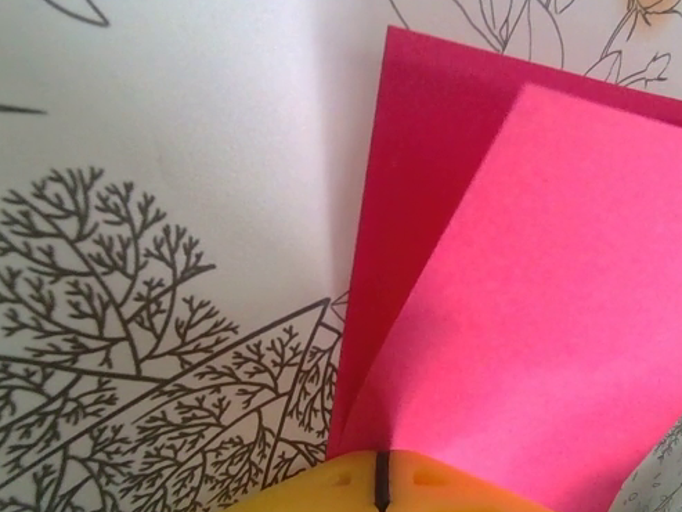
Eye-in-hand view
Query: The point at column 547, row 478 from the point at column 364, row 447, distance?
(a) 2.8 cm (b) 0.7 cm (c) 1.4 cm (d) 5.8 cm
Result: (d) 5.8 cm
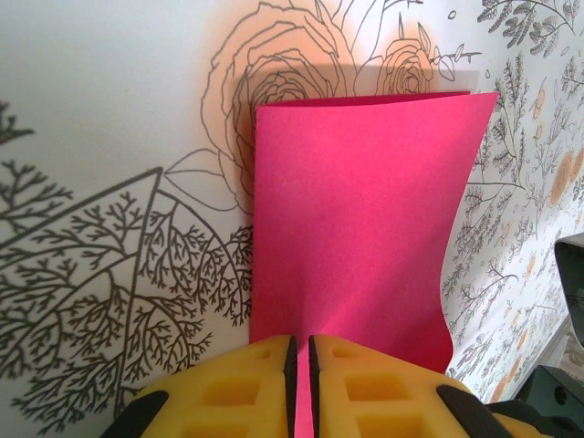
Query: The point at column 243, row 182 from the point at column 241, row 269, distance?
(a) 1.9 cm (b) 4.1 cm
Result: (a) 1.9 cm
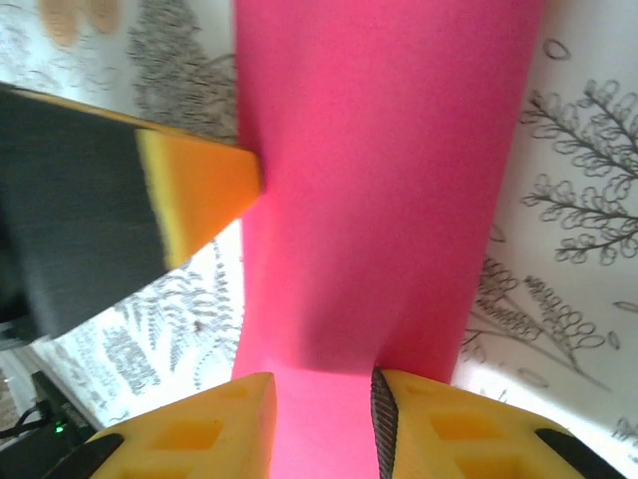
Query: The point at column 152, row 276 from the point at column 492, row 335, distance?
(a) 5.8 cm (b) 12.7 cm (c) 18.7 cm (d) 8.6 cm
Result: (d) 8.6 cm
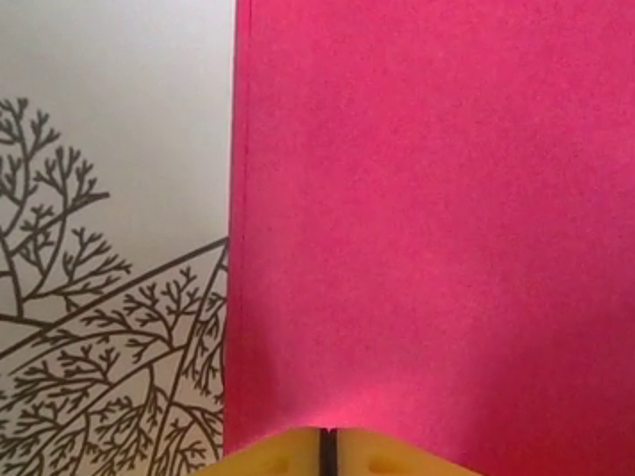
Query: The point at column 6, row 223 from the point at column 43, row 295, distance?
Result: 0.9 cm
